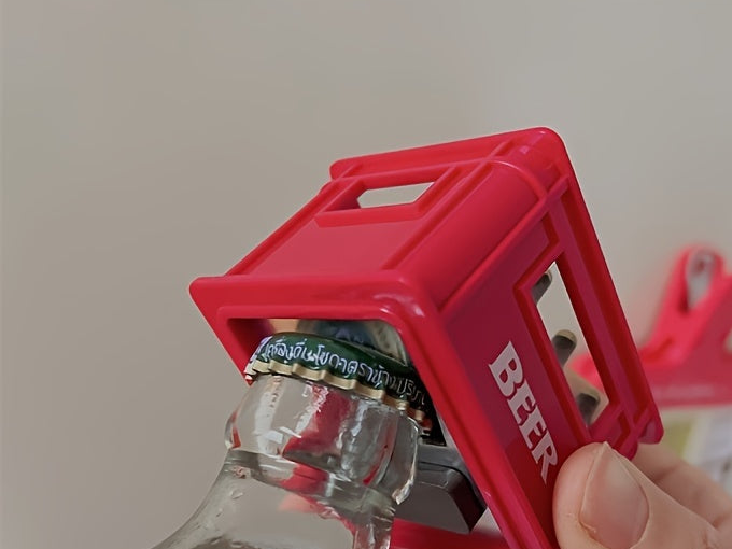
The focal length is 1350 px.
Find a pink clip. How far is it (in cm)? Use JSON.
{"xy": [695, 335], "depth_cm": 41.3}
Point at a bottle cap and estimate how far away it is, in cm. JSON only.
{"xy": [343, 369], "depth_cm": 21.4}
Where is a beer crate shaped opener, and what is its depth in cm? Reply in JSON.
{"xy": [462, 332], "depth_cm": 21.0}
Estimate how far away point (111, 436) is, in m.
0.310
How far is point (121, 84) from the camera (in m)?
0.293
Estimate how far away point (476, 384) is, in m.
0.214
